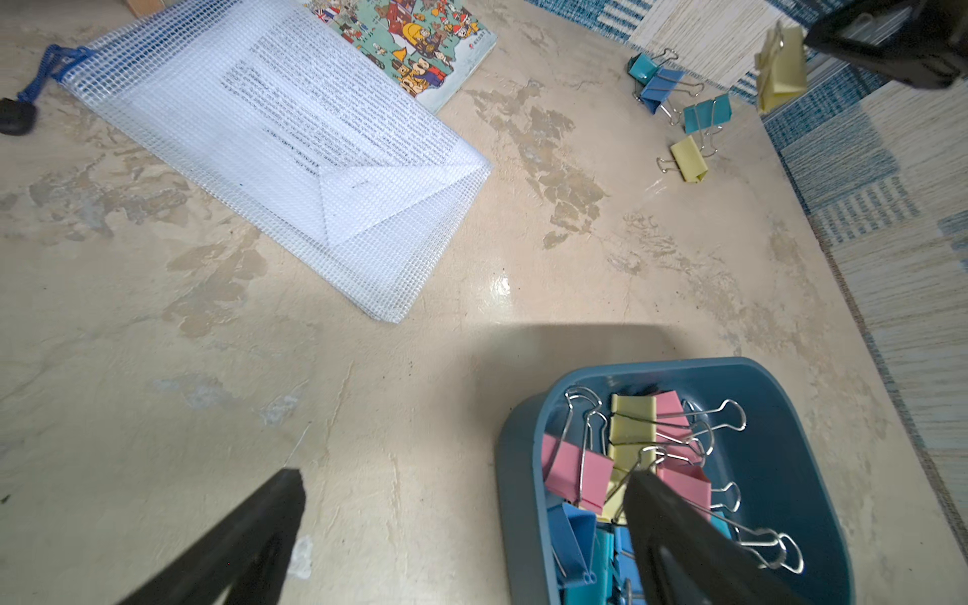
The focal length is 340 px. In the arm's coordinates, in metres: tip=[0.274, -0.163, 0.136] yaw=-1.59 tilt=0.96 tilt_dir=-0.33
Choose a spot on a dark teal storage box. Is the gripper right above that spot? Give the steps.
Dark teal storage box: pixel (764, 457)
Going straight down, the gripper lands at: (387, 473)
Gap right in the image: about 0.299 m
Gap up in the image: about 0.007 m
Image right, in the arm's axes = (cos(yaw), sin(yaw)) = (cos(-1.59), sin(-1.59)) = (-0.019, -1.000)
Image up, in the arm's axes = (-sin(yaw), cos(yaw)) = (1.000, -0.019)
Move = gap right * image right + gap up * image up = 0.299 * (-0.019, -1.000) + 0.007 * (1.000, -0.019) = (0.001, -0.299) m
Target = tip + move = (0.274, -0.163) + (0.001, -0.299) = (0.275, -0.462) m
Length of the move = sqrt(0.001^2 + (-0.299)^2) = 0.299 m
Lined up (within 0.02 m)? 0.299 >= 0.02, so no
